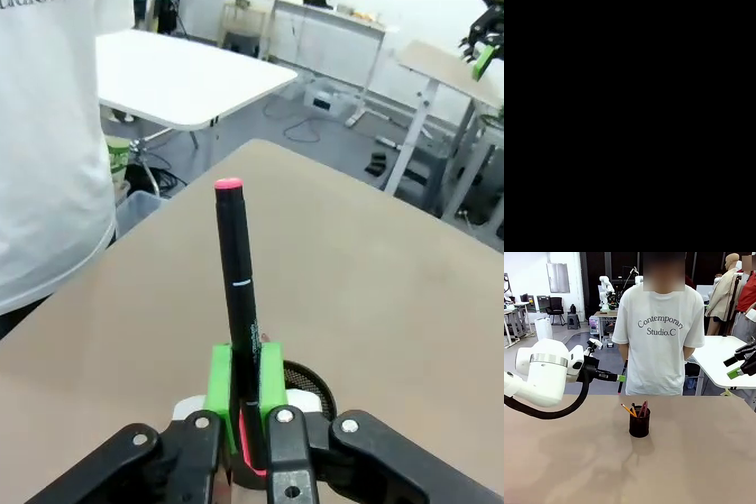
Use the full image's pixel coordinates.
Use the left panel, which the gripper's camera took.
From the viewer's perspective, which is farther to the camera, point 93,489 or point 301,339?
point 301,339

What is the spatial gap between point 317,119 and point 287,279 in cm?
310.1

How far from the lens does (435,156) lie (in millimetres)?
2268

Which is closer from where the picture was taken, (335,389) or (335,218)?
(335,389)

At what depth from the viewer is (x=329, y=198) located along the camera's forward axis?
692 millimetres

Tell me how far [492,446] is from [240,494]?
1.008ft

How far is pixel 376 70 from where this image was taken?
12.077 feet

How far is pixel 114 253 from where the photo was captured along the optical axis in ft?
1.658

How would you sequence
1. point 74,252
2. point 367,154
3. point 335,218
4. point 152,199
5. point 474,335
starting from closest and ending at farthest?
point 474,335 → point 74,252 → point 335,218 → point 152,199 → point 367,154

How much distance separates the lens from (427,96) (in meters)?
1.919

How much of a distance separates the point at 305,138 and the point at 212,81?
2.136m

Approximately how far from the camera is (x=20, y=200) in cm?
44.4

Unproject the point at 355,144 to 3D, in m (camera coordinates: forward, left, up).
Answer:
(3.129, -0.828, 0.865)

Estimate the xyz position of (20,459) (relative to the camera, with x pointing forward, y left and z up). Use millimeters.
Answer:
(296, 211, -189)

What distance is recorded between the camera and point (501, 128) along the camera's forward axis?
6.045 ft

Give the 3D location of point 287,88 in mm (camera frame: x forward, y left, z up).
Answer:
(3615, -340, 1525)

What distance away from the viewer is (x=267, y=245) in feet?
1.878

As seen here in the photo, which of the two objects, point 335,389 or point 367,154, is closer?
point 335,389

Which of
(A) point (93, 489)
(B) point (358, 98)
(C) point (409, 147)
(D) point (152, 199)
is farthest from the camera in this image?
(B) point (358, 98)

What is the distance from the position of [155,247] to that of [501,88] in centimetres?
345.9

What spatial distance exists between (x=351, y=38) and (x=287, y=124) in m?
1.364

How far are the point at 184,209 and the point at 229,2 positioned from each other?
12.487ft

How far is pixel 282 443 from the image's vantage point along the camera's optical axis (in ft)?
0.312
